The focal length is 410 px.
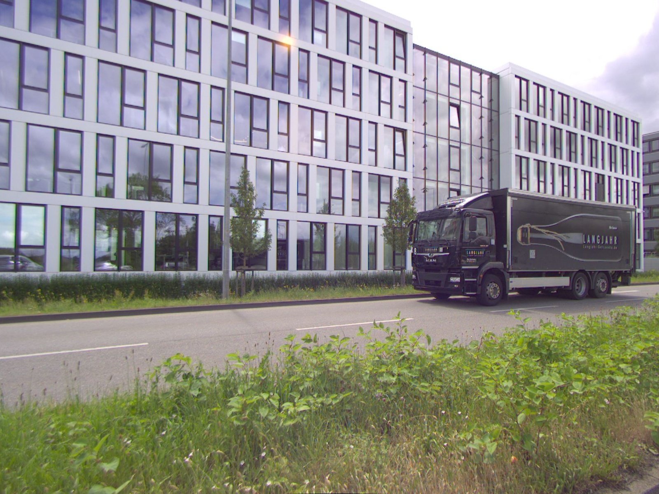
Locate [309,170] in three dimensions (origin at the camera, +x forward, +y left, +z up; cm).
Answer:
(2592, 123, 470)

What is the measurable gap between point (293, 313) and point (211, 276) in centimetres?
1348

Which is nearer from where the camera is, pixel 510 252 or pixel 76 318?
pixel 76 318

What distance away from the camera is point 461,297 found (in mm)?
13284

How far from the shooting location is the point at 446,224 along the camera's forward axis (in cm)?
1414

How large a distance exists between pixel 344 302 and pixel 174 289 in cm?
1225

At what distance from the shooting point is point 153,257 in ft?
69.9

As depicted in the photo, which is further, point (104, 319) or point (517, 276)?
point (517, 276)

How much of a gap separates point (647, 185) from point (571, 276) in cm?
6487

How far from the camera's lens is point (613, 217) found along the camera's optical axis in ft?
49.8

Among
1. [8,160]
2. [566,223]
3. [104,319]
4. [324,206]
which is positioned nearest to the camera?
[104,319]

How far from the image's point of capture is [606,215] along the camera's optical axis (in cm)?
1481

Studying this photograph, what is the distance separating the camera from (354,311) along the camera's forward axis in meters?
10.1

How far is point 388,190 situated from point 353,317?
21.2 meters

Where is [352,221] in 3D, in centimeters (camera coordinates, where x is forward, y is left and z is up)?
(2764, -158, 168)

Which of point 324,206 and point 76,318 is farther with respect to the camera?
point 324,206

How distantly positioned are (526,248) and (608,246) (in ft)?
15.3

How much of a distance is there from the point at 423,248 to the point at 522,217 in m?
3.22

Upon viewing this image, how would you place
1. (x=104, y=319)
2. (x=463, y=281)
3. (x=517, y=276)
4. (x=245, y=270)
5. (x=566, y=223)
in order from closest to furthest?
1. (x=104, y=319)
2. (x=463, y=281)
3. (x=517, y=276)
4. (x=566, y=223)
5. (x=245, y=270)

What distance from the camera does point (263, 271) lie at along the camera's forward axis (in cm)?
2410

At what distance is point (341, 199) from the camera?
27.4m

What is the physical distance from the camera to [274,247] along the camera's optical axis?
24600 millimetres

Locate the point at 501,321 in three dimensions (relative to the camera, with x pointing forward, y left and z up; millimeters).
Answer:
(8716, -3743, -1561)
